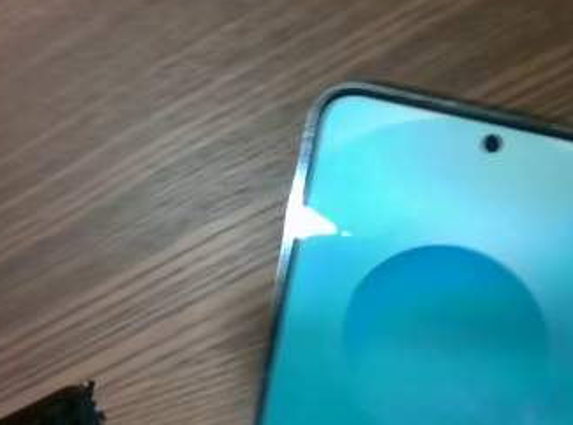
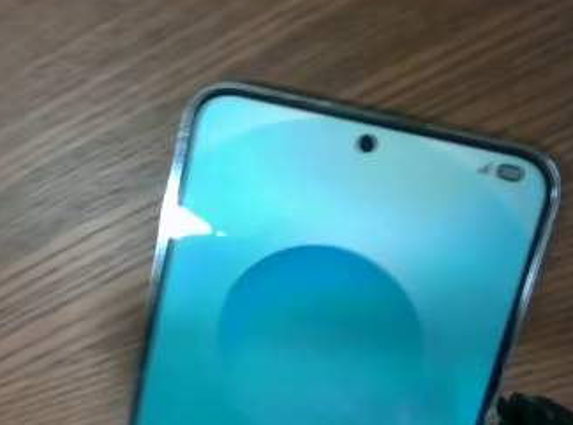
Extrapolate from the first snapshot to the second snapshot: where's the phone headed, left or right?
left

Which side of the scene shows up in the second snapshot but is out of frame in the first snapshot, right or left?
right

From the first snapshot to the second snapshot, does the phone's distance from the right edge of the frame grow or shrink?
grow

